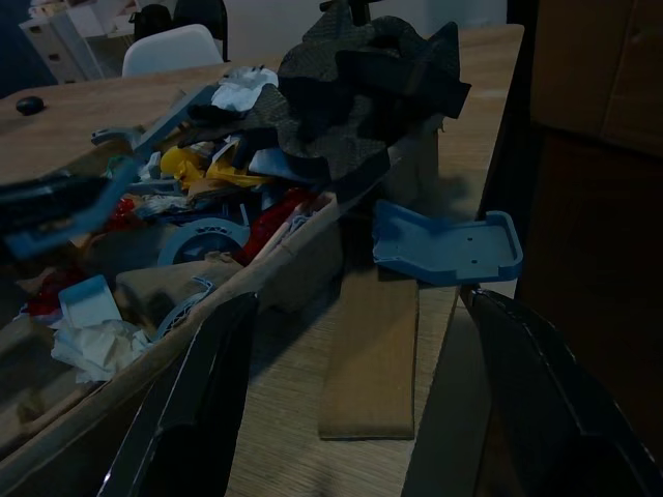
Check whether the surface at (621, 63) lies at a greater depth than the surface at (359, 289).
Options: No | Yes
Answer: Yes
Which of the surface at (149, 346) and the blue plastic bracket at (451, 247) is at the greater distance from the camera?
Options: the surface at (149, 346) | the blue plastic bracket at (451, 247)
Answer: the blue plastic bracket at (451, 247)
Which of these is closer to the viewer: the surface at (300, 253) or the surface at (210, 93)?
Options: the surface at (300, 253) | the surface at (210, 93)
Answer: the surface at (300, 253)
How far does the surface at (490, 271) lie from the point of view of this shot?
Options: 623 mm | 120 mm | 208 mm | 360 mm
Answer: 208 mm
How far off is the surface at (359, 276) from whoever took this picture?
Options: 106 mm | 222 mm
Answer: 222 mm
